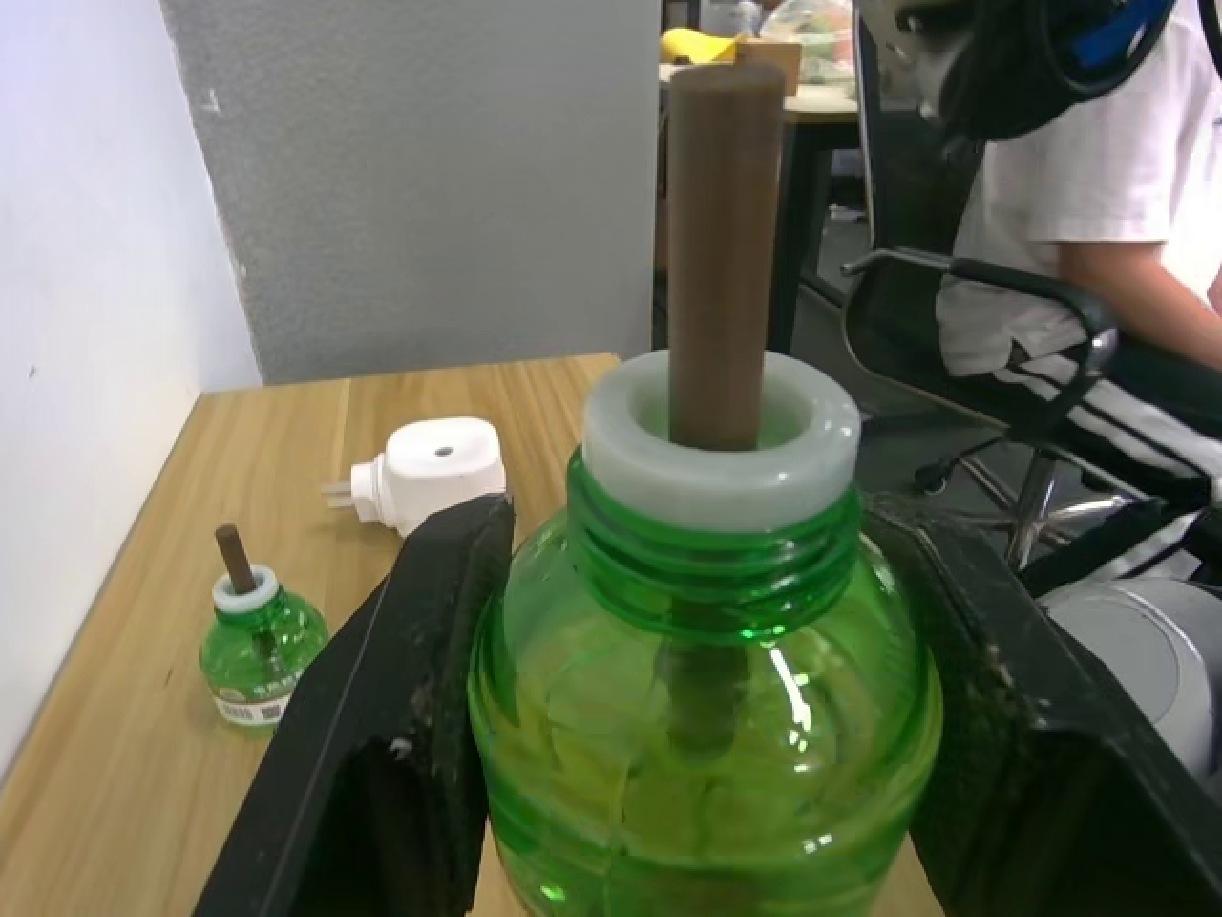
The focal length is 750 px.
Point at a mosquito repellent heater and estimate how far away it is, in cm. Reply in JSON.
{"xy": [430, 474], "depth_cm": 33.8}
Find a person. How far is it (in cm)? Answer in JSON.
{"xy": [1072, 213], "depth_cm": 82.3}
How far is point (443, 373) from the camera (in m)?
0.534
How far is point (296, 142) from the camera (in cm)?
59.5
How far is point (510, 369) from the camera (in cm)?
52.9
